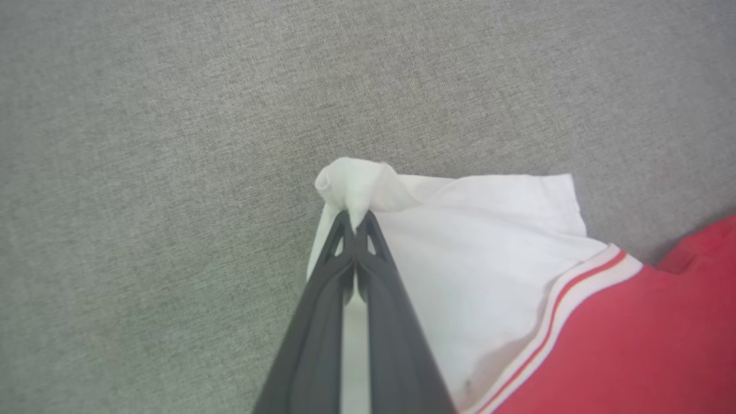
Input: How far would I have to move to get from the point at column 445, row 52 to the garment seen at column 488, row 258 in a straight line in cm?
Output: 11.1 centimetres
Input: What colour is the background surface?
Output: The background surface is grey.
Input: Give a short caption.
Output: A dark gripper reaches toward the bunched edge of a red and white garment.
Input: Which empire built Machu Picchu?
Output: The Inca Empire built Machu Picchu.
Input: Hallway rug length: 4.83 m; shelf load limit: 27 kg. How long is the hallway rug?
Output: 4.83 m
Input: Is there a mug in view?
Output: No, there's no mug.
